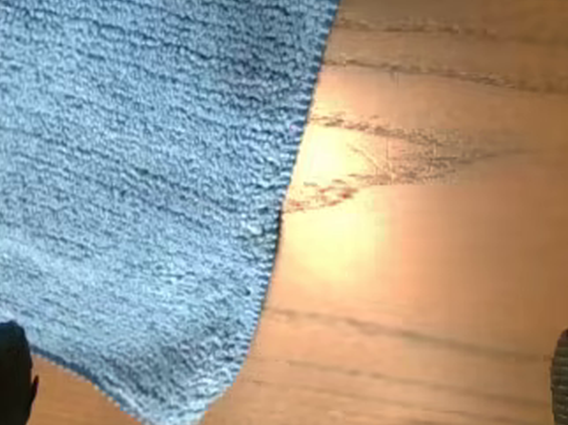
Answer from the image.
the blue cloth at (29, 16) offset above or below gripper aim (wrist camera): up: 2 in
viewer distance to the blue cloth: 5 in
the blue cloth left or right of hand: left
